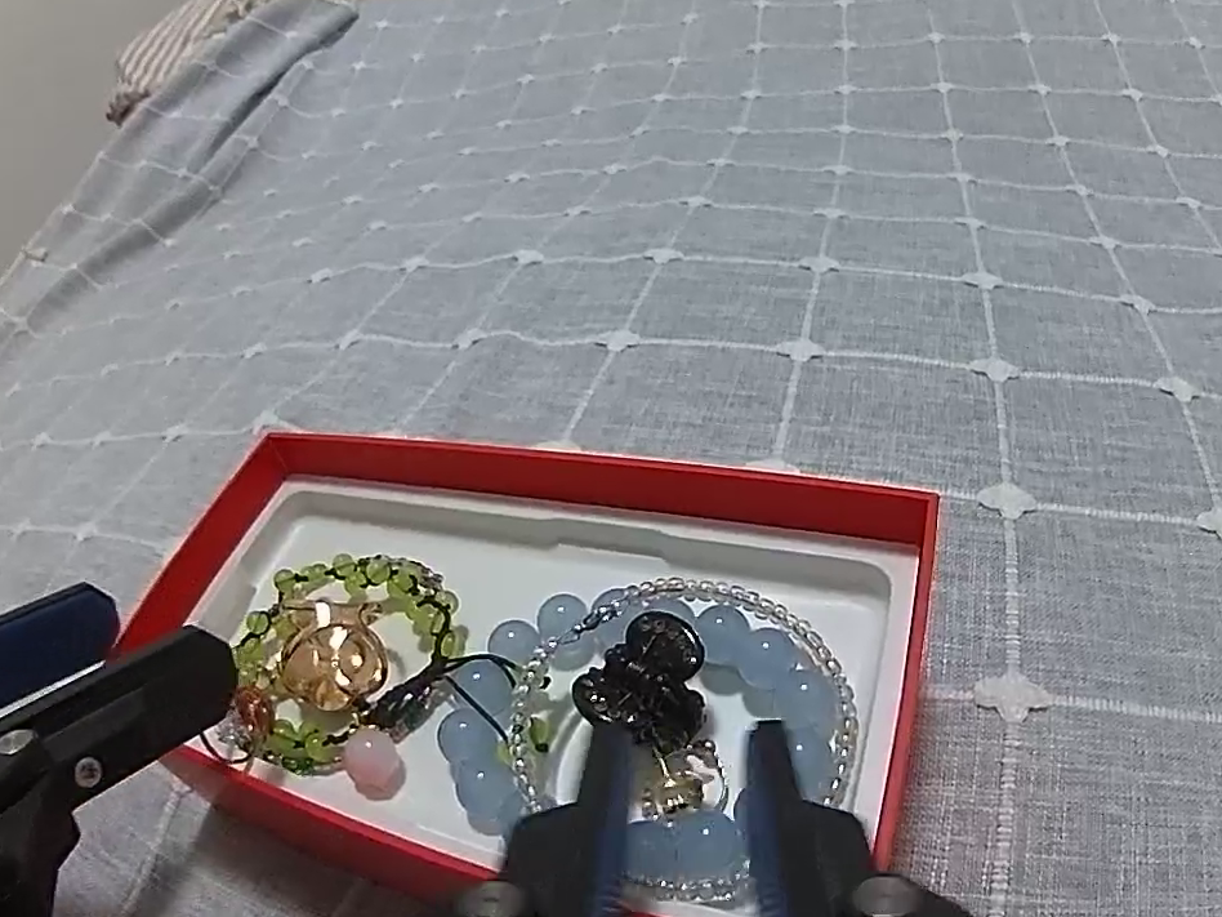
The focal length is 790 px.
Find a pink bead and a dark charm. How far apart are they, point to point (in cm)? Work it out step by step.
Pink bead: pixel (374, 765), depth ~ 14.9 cm
Dark charm: pixel (638, 689), depth ~ 14.8 cm
Offset in the image plane ~ 5.8 cm
Depth offset = 14.9 - 14.8 = 0.1 cm
Total distance = sqrt(offset in the image plane**2 + depth offset**2) = sqrt(5.8**2 + 0.1**2) = 5.8 cm
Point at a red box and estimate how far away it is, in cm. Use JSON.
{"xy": [882, 515], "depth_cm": 16.2}
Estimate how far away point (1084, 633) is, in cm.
19.4
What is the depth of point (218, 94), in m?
0.665
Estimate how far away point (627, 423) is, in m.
0.285
